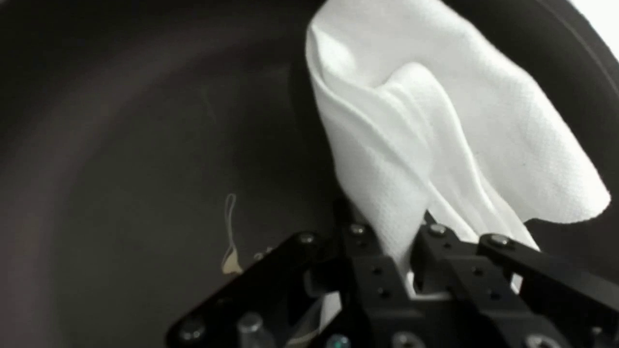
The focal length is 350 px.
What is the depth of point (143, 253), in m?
0.178
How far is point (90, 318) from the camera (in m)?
0.180
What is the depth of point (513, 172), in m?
0.149
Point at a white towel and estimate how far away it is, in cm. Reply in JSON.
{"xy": [454, 144], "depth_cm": 14.7}
